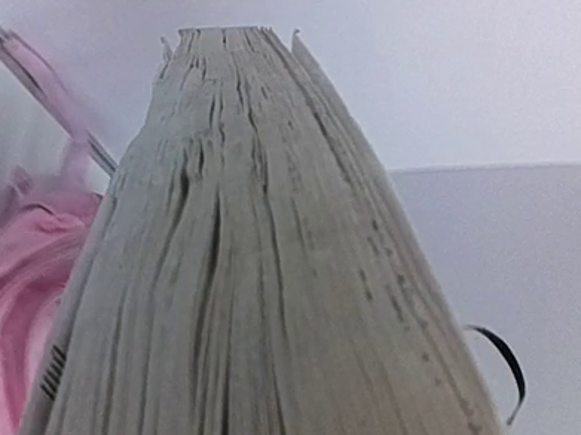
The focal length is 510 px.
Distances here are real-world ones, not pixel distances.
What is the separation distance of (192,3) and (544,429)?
2.497 feet

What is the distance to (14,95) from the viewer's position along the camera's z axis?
1.532 ft

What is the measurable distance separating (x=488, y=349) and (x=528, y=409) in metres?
0.117

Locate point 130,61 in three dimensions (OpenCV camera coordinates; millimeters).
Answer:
(-186, -186, 557)

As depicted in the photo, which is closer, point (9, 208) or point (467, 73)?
point (9, 208)

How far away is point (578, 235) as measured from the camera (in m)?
0.784

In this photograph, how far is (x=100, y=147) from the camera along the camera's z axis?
0.724 m

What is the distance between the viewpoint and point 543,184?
825 millimetres

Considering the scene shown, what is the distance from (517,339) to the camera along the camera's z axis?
73.3 cm

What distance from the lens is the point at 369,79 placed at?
2.023 ft

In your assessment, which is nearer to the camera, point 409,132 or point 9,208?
point 9,208

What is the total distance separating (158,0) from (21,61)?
0.176m

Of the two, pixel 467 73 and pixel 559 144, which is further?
pixel 559 144

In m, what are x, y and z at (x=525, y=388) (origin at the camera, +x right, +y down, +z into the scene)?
(0.371, 0.261, 0.704)

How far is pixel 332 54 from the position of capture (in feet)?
1.871

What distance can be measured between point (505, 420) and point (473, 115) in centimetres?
46.0

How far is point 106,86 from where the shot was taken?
1.955 ft

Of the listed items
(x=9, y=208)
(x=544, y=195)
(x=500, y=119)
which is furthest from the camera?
(x=544, y=195)

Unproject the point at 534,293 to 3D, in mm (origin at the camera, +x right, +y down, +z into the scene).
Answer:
(400, 119, 757)

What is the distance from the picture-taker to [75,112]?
59.9 cm

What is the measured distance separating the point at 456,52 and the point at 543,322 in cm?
45.2

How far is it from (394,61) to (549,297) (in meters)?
0.464

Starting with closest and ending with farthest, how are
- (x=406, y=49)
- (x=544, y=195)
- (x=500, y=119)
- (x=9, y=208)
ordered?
(x=9, y=208) < (x=406, y=49) < (x=500, y=119) < (x=544, y=195)
